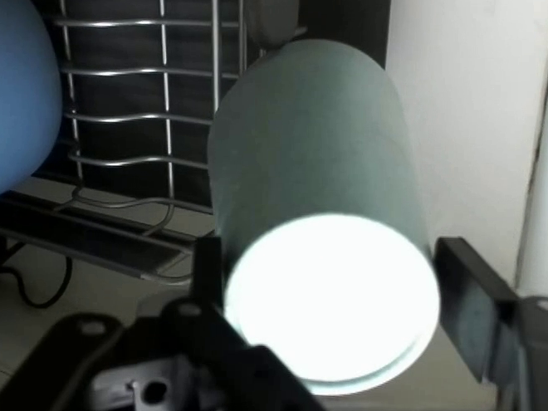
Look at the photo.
At what distance from the camera does the point at (101, 302) appear, in inches? Just the number.
=> 22.3
Work out how far the blue bowl at (24, 66) is from the camera's viewpoint. Measure in inches. Just the number.
=> 14.7
How far would I have to move to get from the point at (534, 135) to the blue bowl at (24, 66) in a straight line, in inches? Just the number.
=> 12.0
The point at (497, 256) or the point at (350, 139), farther from camera?
=> point at (497, 256)
Judging from the image, how far is the point at (280, 177) from the point at (46, 49), in inches? Just the number.
=> 11.4
I'm trying to figure out if the point at (95, 233) or the point at (280, 177) is closer to the camera. Which?
=> point at (280, 177)
What's the z-distance of the point at (534, 135) from the camera, in inches? Just the number.
=> 13.8
What's the depth to the point at (46, 49), in inches? Just the number.
=> 15.5
